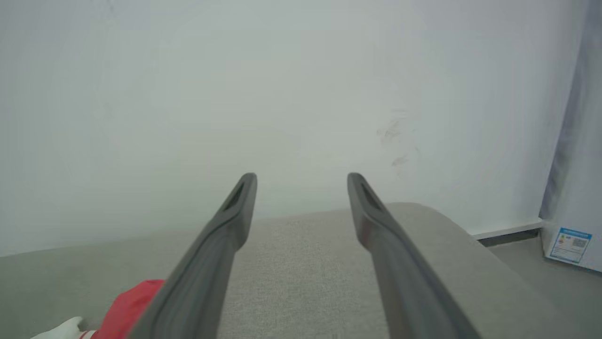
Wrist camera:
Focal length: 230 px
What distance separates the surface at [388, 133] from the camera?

The depth is 62.5cm.

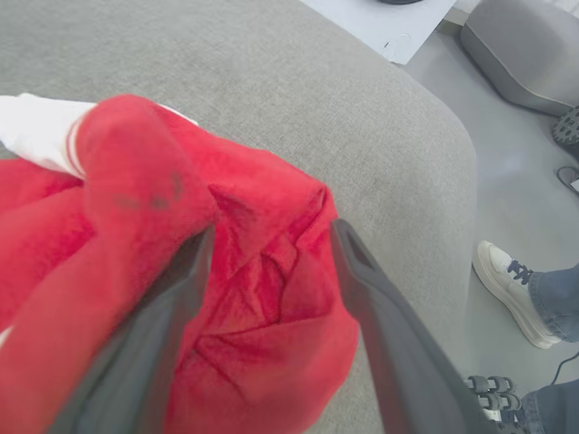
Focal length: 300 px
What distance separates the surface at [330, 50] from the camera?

The depth is 34.1cm.

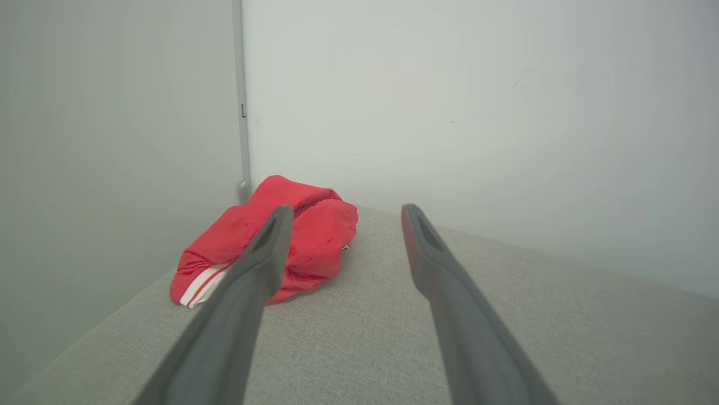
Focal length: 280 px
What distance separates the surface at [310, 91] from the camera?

The depth is 67.3cm.

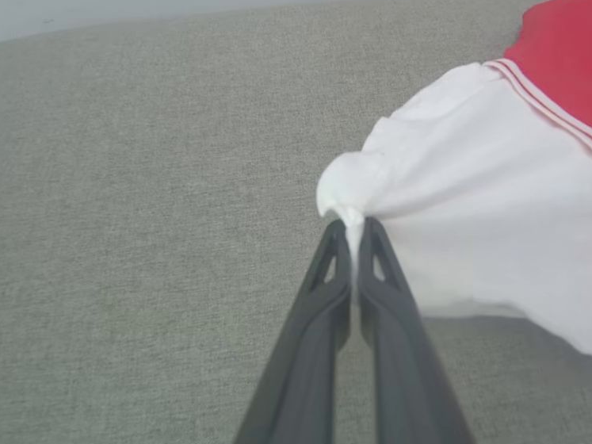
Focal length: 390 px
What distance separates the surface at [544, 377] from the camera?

The depth is 15.9cm.

